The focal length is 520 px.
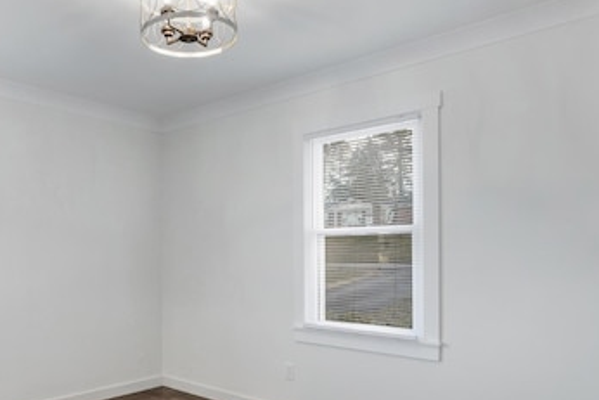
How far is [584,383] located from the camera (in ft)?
9.80

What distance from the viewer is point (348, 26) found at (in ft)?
11.0

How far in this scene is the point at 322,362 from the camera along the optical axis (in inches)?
154

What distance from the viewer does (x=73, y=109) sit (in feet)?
14.1

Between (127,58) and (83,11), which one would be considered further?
(127,58)

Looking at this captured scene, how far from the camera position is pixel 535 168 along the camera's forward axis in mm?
3241

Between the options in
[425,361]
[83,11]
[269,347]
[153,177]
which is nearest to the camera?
[83,11]

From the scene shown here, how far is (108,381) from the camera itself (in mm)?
4365

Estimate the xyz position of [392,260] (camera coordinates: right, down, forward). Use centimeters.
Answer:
(61, 43, 377)

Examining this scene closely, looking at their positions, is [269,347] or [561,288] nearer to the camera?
[561,288]

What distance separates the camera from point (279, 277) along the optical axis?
13.8 feet

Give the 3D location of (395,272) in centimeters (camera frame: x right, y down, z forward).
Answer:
(64, 52, 375)

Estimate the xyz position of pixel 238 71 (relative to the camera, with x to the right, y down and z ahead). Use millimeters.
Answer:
(-479, -927, 3965)

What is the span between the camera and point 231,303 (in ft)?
14.7

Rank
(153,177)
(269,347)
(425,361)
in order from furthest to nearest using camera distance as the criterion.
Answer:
1. (153,177)
2. (269,347)
3. (425,361)

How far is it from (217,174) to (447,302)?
225 cm

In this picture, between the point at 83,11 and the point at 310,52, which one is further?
the point at 310,52

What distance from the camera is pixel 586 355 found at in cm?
300

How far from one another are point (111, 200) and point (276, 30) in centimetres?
224

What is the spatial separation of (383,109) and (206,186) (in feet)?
5.70

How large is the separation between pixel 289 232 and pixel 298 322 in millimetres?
709

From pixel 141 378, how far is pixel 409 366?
2574mm

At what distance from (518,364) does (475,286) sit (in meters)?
0.50
